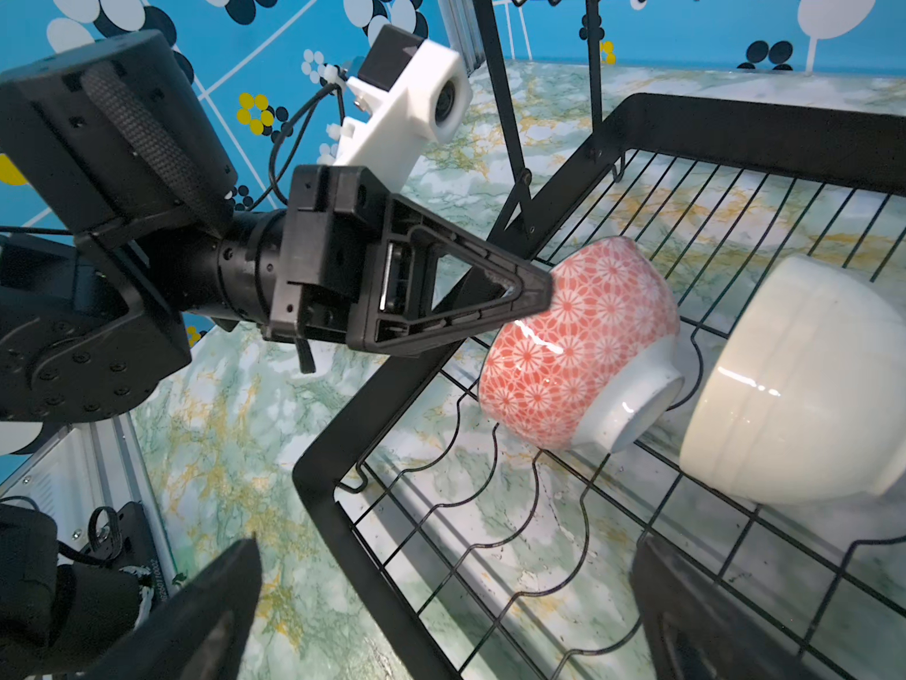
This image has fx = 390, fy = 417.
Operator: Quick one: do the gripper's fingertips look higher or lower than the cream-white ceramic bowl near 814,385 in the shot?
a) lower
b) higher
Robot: a
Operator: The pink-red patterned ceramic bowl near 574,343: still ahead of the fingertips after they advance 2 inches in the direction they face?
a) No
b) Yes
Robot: b
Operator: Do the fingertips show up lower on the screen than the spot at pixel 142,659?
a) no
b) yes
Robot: a
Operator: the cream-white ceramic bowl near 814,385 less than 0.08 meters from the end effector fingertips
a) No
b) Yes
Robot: a
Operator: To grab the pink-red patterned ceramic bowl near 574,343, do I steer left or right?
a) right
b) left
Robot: a
